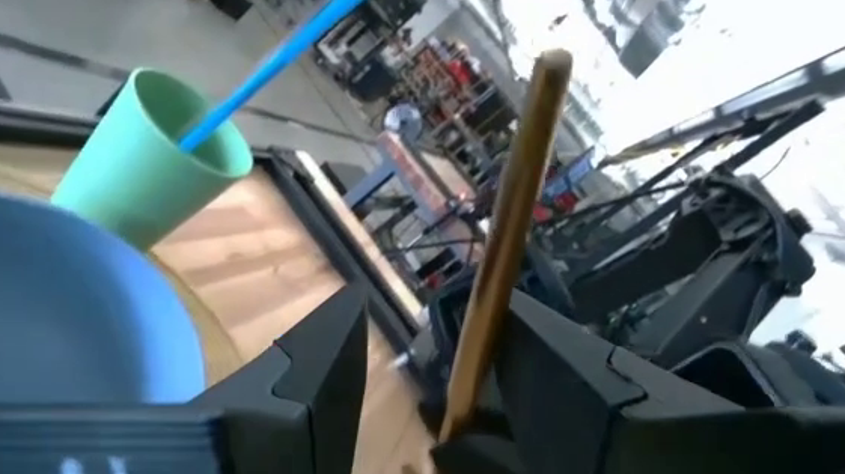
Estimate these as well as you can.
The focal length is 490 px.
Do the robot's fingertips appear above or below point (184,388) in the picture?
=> Above
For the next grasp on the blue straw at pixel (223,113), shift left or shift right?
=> Left
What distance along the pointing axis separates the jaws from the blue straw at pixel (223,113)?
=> 14.6 centimetres
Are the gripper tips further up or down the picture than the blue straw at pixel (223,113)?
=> Down
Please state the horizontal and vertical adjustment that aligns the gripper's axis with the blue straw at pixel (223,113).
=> Left by 9.3 centimetres / up by 2.5 centimetres
